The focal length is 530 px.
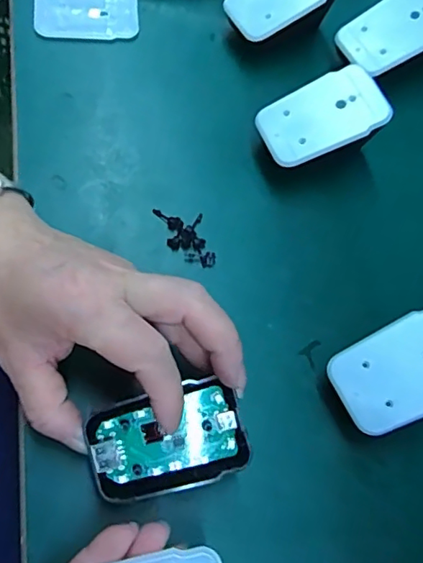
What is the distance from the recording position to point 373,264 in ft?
1.075

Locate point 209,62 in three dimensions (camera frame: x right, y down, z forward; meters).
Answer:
(-0.003, -0.153, 0.379)

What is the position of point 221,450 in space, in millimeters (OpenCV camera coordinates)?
(4, 78, 246)

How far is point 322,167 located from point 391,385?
0.149 m

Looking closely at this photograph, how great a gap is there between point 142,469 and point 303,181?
0.204 m

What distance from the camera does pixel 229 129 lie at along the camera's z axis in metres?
0.354

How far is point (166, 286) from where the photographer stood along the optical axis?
227mm

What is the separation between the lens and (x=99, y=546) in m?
0.222

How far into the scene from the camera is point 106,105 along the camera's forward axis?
345mm

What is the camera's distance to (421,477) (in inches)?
11.17

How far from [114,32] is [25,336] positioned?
0.782ft

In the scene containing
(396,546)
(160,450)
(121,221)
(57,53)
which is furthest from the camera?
(57,53)

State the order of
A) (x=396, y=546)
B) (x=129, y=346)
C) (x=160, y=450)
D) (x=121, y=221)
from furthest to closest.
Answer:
(x=121, y=221)
(x=396, y=546)
(x=160, y=450)
(x=129, y=346)

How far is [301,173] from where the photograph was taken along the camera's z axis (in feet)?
1.149

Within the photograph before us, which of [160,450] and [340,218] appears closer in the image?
[160,450]

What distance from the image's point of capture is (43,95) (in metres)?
0.336

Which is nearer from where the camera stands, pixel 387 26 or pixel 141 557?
pixel 141 557

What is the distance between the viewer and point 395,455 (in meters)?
0.286

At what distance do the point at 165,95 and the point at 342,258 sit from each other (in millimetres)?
157

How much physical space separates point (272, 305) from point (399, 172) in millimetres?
132

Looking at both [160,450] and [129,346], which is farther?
[160,450]

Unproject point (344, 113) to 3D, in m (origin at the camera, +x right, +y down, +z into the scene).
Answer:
(0.075, -0.097, 0.322)

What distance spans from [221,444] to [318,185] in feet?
0.594
